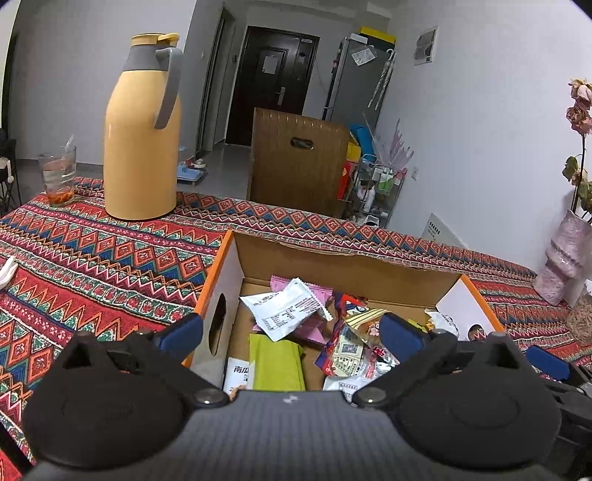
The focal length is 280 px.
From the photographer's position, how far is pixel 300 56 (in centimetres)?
373.7

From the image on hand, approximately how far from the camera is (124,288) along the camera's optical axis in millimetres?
283

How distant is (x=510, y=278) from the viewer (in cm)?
54.1

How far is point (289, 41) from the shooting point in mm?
3585

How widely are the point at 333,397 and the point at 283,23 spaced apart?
492.2 cm

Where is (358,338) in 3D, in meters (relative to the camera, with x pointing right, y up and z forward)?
(0.066, -0.090, 0.257)

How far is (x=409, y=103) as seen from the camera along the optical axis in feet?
6.21

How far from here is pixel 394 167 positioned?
6.761 feet

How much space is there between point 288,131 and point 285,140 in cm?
3.5

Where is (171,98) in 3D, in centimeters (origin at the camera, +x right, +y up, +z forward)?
(-16.8, 20.8, 32.0)

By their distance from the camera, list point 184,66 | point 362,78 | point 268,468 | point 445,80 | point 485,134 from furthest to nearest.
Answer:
1. point 362,78
2. point 184,66
3. point 445,80
4. point 485,134
5. point 268,468

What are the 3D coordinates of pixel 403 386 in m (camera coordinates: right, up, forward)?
(0.030, -0.037, 0.062)

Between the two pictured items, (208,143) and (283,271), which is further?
(208,143)

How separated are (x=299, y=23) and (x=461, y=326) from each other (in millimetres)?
4808

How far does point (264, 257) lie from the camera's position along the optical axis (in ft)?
1.08

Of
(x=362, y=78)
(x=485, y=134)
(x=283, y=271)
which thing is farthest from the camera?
(x=362, y=78)

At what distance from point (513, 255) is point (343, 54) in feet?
8.32

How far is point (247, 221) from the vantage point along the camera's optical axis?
19.21 inches

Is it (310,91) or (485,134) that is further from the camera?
(310,91)

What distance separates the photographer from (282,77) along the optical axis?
3.94 metres

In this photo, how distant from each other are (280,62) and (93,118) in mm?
3034

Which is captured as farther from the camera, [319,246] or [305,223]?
[305,223]

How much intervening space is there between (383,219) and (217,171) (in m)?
1.97
